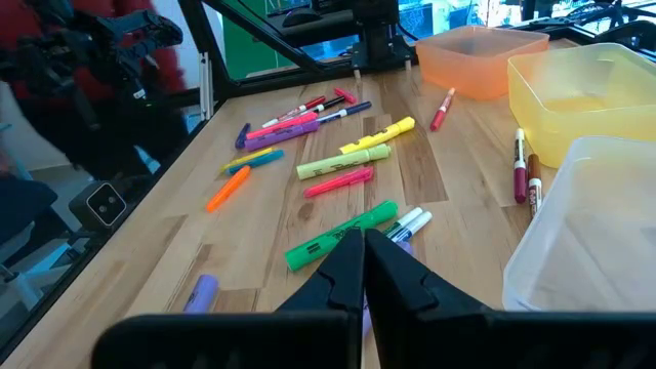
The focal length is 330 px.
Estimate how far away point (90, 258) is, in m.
0.375
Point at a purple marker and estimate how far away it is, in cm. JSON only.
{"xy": [285, 133], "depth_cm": 52.3}
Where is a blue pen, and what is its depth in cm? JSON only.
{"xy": [268, 158], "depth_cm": 47.4}
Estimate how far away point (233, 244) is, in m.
0.348
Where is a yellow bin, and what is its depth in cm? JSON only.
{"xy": [581, 88], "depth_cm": 44.5}
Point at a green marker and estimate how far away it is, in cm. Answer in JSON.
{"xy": [305, 252], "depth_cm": 29.9}
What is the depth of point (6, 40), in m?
0.740
